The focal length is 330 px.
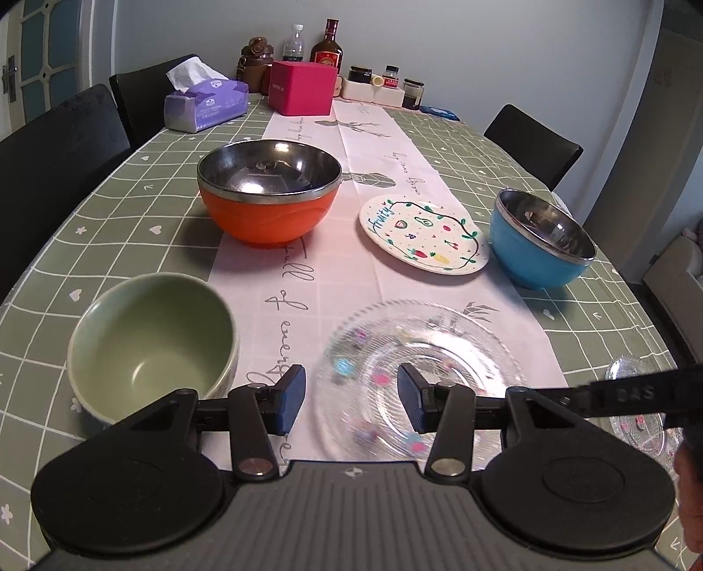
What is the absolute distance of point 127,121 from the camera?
451 mm

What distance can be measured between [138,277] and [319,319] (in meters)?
0.132

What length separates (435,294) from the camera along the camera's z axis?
28.7 cm

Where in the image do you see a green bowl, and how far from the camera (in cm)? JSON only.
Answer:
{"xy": [152, 347], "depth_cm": 18.4}

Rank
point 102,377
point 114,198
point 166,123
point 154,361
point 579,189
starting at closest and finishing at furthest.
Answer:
point 102,377 < point 154,361 < point 114,198 < point 166,123 < point 579,189

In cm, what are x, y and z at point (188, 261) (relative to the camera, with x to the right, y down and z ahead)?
(-14.4, -2.8, 26.1)

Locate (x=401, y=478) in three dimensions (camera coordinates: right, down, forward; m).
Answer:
(0.010, 0.036, 0.057)

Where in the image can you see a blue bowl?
[543,240]

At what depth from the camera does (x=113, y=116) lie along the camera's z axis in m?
0.375

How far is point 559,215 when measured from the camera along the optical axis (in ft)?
1.099

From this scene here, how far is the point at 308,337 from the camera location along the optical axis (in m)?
0.229

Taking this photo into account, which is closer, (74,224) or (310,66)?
(74,224)

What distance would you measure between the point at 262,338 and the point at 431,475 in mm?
181

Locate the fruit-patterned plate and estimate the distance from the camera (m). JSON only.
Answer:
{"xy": [424, 235], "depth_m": 0.346}

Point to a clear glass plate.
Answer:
[426,370]

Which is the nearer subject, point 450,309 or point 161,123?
point 450,309

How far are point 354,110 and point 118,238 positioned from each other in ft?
2.312

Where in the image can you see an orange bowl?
(269,193)

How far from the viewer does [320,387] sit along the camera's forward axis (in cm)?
20.2

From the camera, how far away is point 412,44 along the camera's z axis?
2.718 ft

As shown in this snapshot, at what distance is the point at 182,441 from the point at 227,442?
117 mm

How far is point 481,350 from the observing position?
0.246 metres
